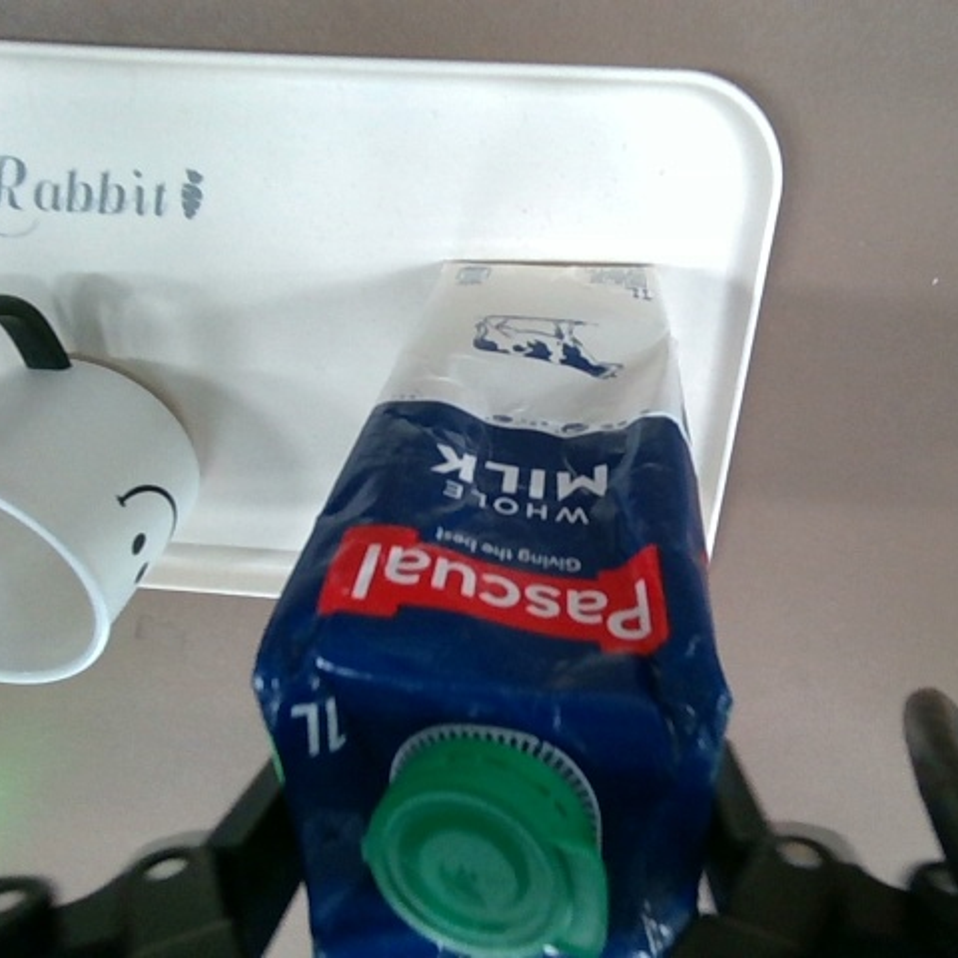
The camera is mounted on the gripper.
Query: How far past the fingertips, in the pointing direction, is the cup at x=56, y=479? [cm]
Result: Around 9.2 cm.
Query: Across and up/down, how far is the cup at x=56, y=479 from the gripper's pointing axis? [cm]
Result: Left 15.0 cm and up 5.0 cm.
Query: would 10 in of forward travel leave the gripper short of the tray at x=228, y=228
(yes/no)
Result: No.
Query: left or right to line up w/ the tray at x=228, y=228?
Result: Left.
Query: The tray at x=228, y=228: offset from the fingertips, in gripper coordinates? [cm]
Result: Left 10.2 cm, up 13.5 cm and forward 12.1 cm.
